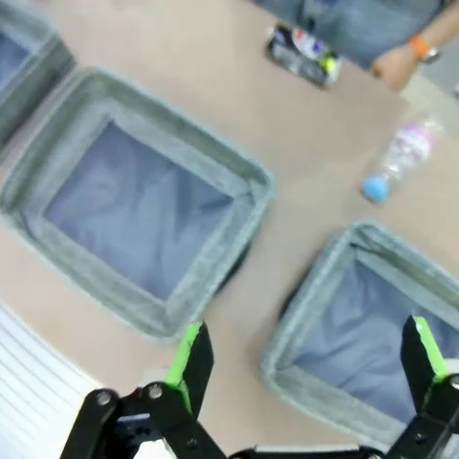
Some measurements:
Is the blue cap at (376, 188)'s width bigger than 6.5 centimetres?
No

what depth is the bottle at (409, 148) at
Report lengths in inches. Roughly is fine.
~18 inches

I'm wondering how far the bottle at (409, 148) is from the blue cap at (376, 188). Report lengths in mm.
~80 millimetres

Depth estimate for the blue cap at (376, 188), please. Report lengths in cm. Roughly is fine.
~44 centimetres

